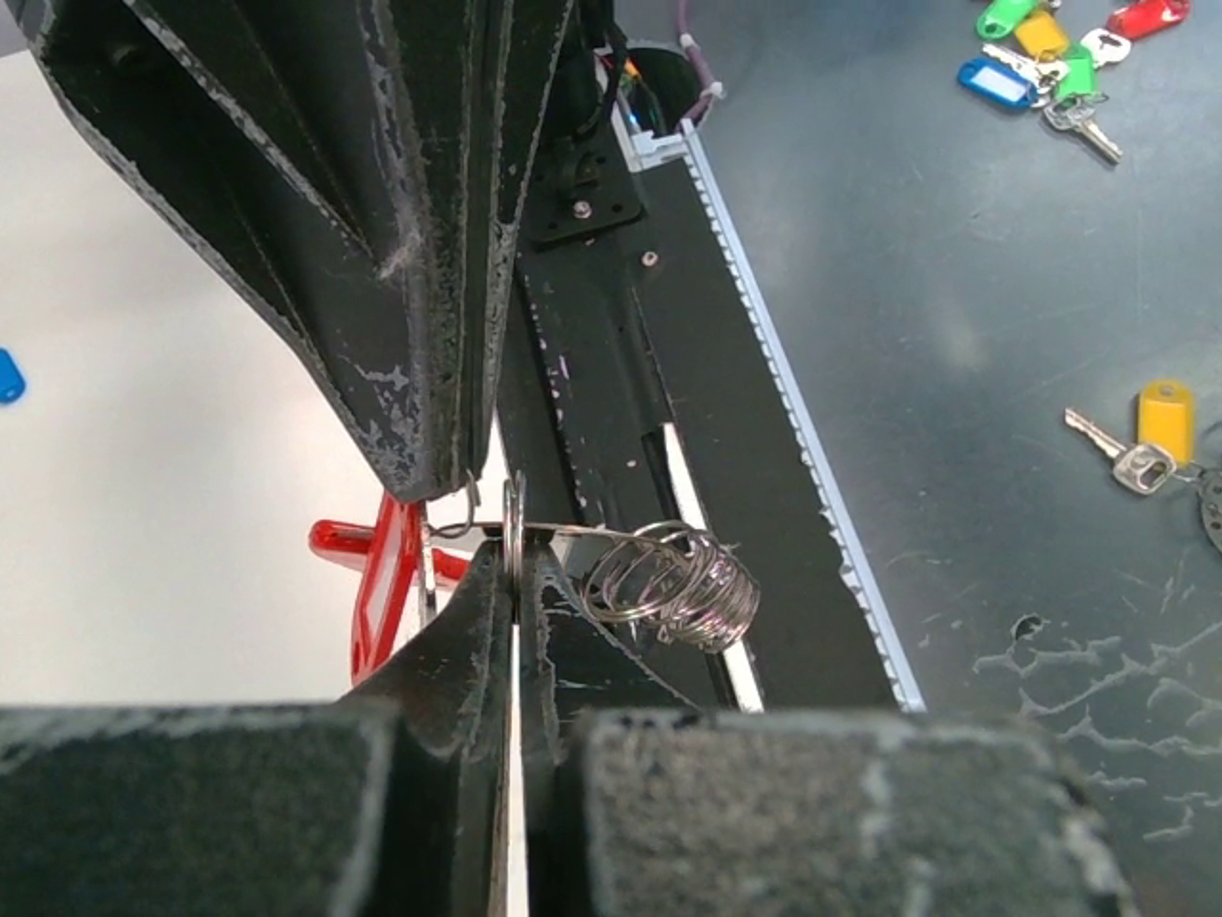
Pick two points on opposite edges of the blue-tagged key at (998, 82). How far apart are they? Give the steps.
Real size ≈ 4.7 cm
Endpoints: (963, 65), (1035, 101)
Size in pixels = √((1035 - 963)² + (101 - 65)²) = 80 px
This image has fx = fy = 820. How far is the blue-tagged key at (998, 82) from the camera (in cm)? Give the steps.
Distance from the camera = focal length · real size / size in pixels = 820 · 4.7 / 80 = 48.2 cm
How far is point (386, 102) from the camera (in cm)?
9.3
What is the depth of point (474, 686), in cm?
8.4
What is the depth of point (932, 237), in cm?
46.2
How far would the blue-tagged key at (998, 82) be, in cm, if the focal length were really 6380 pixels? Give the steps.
Distance from the camera = focal length · real size / size in pixels = 6380 · 4.7 / 80 = 374.8 cm
